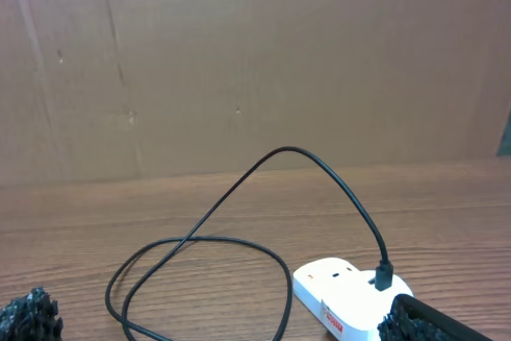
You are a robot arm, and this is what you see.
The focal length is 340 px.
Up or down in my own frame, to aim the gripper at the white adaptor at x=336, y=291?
down
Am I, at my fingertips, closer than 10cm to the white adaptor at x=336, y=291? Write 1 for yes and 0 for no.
0
